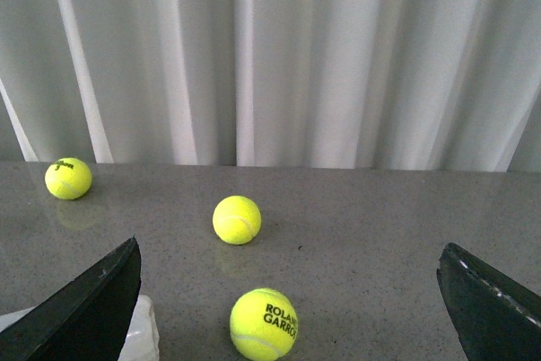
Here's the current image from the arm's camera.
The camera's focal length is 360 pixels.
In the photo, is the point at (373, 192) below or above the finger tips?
above
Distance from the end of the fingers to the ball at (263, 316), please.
26.2 centimeters
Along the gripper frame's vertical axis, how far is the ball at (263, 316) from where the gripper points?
21.7 centimeters down
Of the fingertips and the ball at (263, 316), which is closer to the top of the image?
the fingertips
